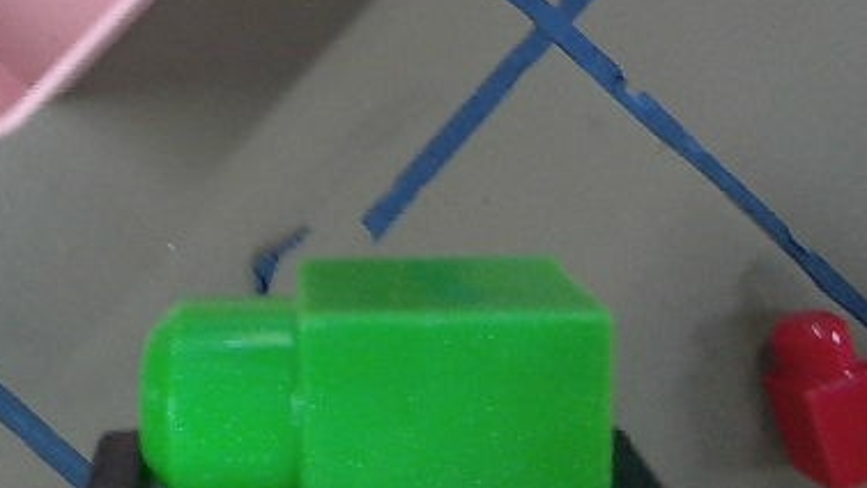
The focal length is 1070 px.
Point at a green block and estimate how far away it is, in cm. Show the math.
Location: (424, 399)
Opposite edges: (148, 455), (608, 455)
Size in the image = 608 - 148 = 460 px
Physical size ≈ 5.7 cm
Depth = focal length · physical size / size in the image = 1070 · 5.7 / 460 = 13.3 cm
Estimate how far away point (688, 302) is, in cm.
40.2
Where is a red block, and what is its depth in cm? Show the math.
Location: (833, 399)
Opposite edges: (804, 311), (859, 486)
Size in the image = √((859 - 804)² + (486 - 311)²) = 183 px
Physical size ≈ 6.2 cm
Depth = focal length · physical size / size in the image = 1070 · 6.2 / 183 = 36.3 cm
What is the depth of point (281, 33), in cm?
39.4
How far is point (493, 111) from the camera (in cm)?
39.8
